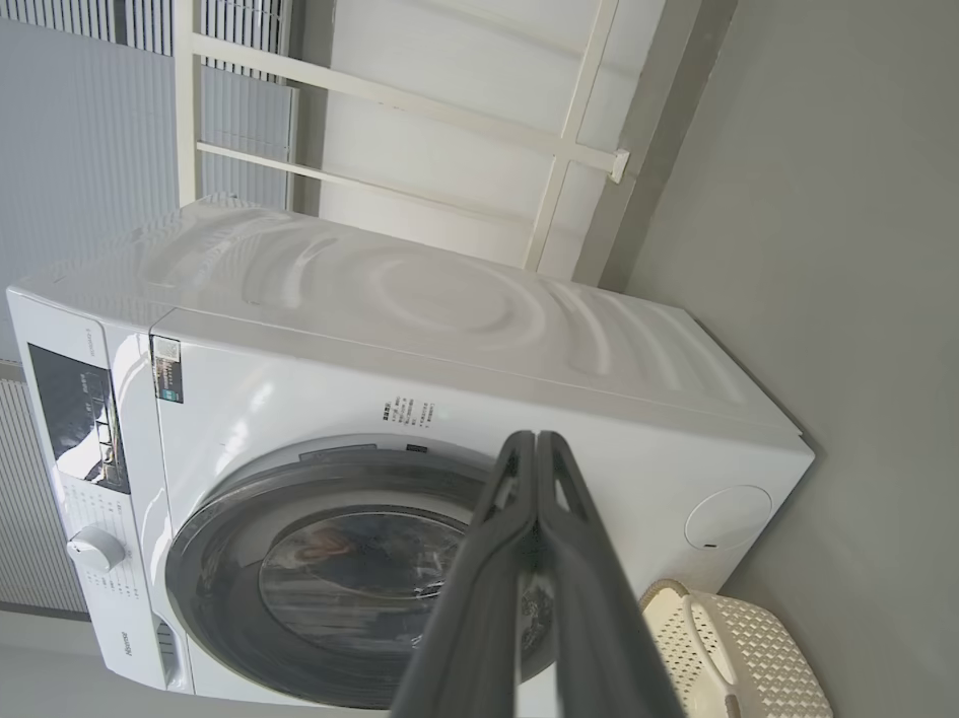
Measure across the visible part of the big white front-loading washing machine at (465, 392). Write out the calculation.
Physical size ≈ 81.3 cm
Endpoints: (66, 535), (685, 314)
Size in the image = √((685 - 66)² + (535 - 314)²) = 657 px
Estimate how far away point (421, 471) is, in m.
0.436
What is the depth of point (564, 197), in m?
1.144
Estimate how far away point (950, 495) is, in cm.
41.0
